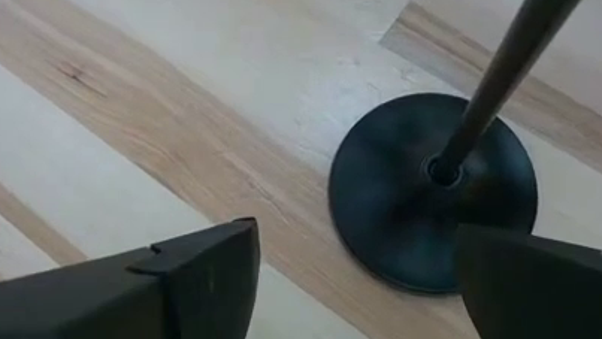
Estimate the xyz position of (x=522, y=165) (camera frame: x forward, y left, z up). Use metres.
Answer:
(0.164, -0.076, 0.002)

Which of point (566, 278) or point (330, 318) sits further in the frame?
point (330, 318)

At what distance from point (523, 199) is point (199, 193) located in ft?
0.37

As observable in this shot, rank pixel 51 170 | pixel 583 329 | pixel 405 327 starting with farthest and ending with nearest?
1. pixel 51 170
2. pixel 405 327
3. pixel 583 329

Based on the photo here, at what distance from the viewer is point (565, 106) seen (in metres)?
0.17

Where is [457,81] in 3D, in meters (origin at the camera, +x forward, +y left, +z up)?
(0.179, -0.059, 0.033)

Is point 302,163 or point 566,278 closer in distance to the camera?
point 566,278

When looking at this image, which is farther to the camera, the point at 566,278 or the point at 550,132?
the point at 550,132

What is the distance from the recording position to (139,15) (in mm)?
200

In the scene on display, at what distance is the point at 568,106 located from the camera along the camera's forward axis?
0.17 metres

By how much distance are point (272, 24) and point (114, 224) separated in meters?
0.10

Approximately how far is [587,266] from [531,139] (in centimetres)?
11.3

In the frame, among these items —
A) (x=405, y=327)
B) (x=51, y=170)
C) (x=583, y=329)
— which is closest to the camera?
(x=583, y=329)

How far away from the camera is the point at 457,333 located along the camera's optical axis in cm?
15.8

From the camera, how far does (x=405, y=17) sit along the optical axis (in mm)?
187

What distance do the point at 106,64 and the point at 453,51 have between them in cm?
13.7

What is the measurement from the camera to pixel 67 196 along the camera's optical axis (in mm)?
184

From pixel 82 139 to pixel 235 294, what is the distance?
0.12 metres

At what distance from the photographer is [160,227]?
0.18 meters

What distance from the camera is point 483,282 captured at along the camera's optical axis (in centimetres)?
9.6

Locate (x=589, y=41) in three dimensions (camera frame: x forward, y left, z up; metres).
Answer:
(0.177, -0.109, 0.048)

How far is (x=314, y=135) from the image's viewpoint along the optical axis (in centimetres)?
18.0

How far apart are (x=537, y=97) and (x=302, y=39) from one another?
91mm
